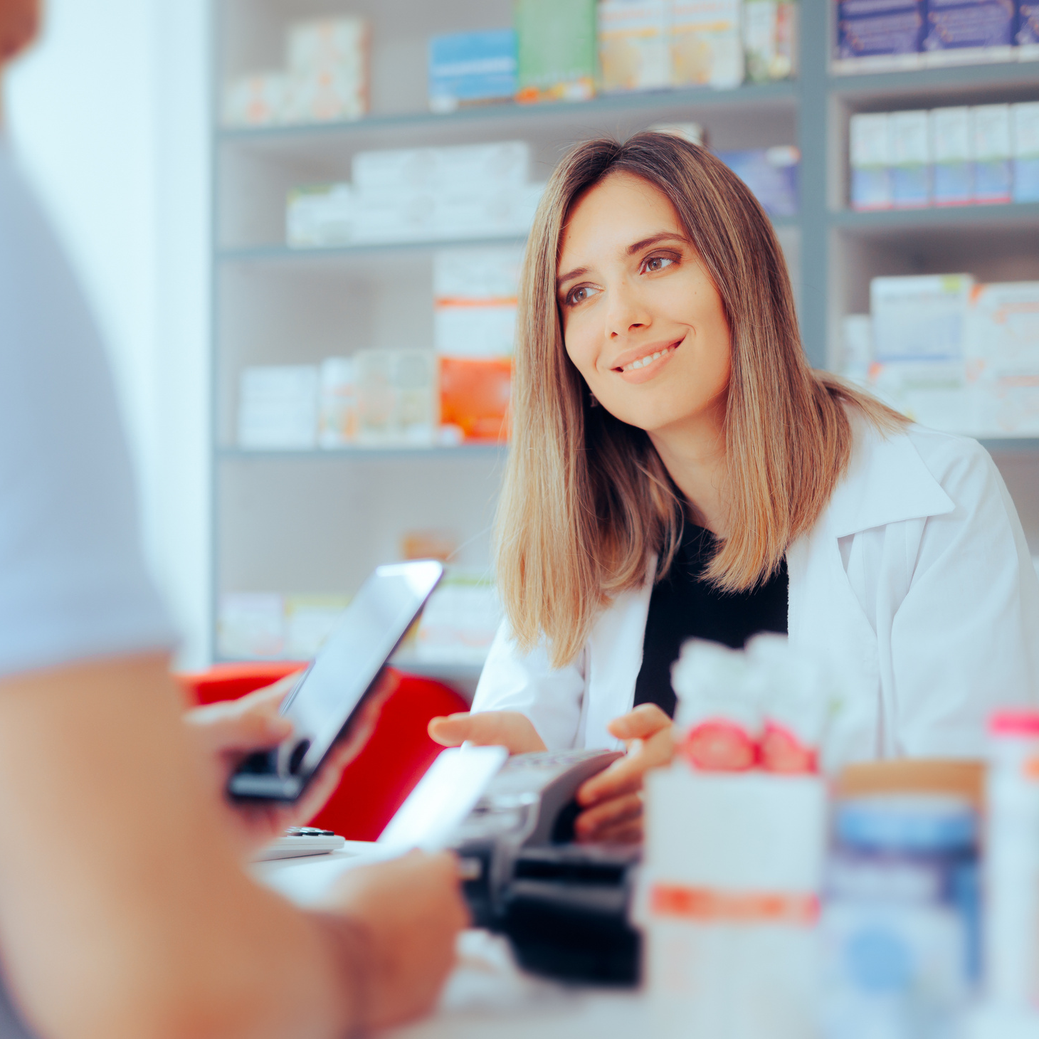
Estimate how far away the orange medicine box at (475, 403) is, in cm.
265.6
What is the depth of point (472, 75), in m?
2.65
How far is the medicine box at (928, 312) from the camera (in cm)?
232.4
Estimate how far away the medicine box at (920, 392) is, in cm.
231.2
